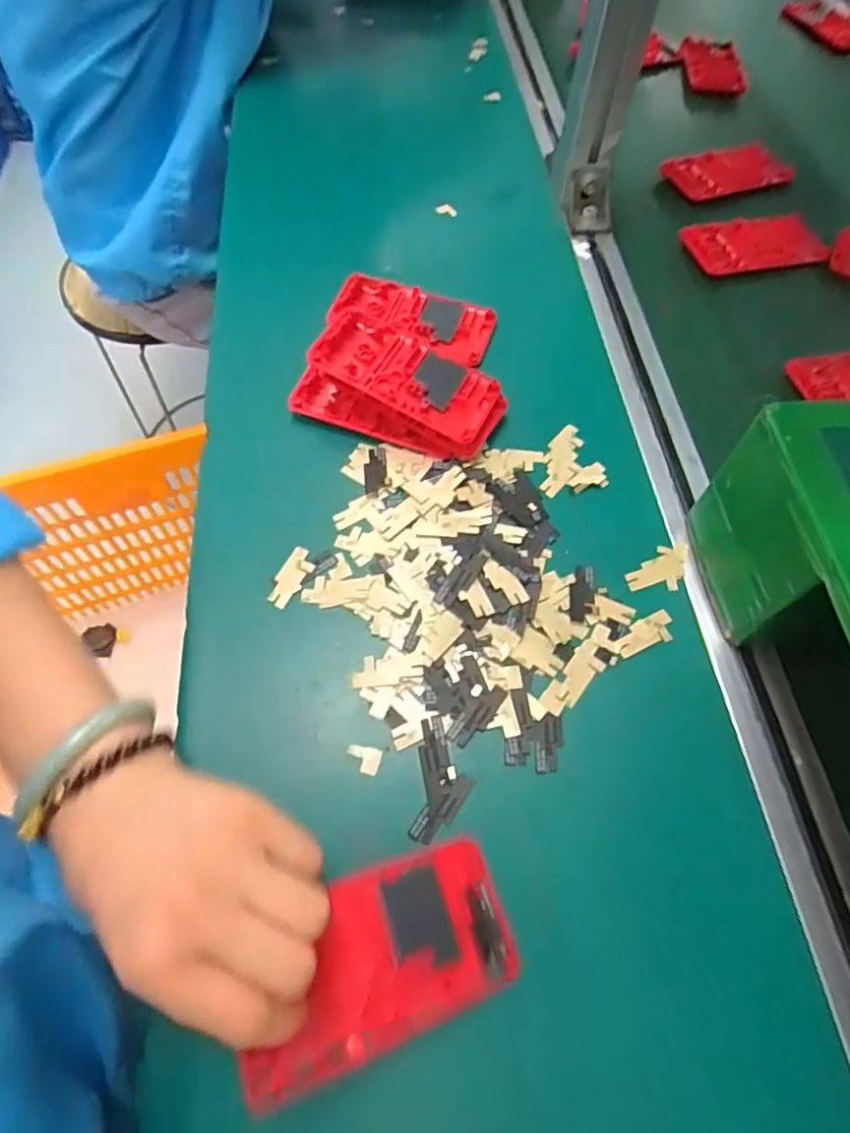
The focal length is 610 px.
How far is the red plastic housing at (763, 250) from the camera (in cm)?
52.5
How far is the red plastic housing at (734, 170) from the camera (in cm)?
57.7
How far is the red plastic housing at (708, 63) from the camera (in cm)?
66.9
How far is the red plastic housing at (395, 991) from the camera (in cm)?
26.0
